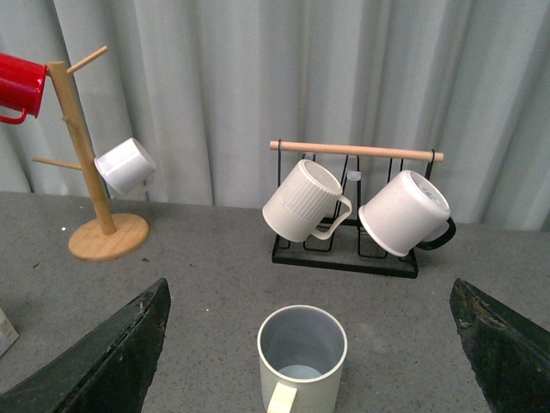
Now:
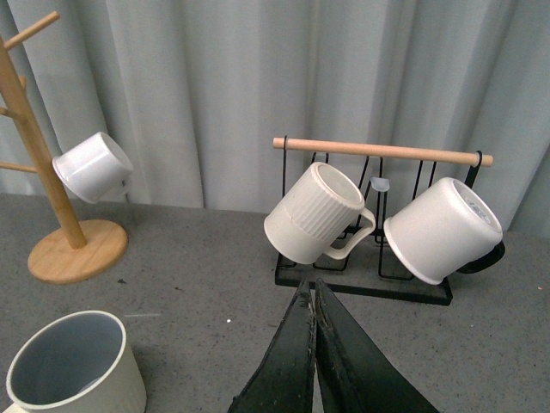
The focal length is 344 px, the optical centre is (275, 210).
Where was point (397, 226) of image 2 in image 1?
[369, 210]
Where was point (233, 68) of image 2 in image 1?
[238, 87]
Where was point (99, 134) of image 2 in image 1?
[131, 139]
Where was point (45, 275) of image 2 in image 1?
[84, 254]
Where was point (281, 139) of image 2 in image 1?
[276, 142]
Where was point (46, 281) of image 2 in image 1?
[84, 259]
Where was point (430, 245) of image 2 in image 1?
[393, 222]
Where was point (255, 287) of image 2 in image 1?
[255, 264]
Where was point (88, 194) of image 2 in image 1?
[121, 187]
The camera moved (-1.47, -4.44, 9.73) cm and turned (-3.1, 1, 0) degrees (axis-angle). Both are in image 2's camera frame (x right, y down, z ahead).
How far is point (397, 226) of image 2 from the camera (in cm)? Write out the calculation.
Same point in image 1: (369, 210)
Lens distortion: small
Corrected for the turn = (369, 210) rotated by (3.1, -1, 0) degrees = (363, 191)
Disparity in y = 191 - 226 = -35 px
Pixels from centre = 191 - 210 = -19 px
Depth = (focal length · move down - pixels from centre · move ahead) / disparity = (344 · (-4.44) - (-19) · 9.73) / (-35) = (-1527.36 - (-184.87)) / (-35) = -1342.49 / (-35) = 38.4 cm
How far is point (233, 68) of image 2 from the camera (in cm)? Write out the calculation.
Same point in image 1: (238, 87)
Lens distortion: small
Corrected for the turn = (238, 87) rotated by (3.1, -1, 0) degrees = (231, 65)
Disparity in y = 65 - 68 = -3 px, too small to triangulate
Depth ≈ 46.4 cm
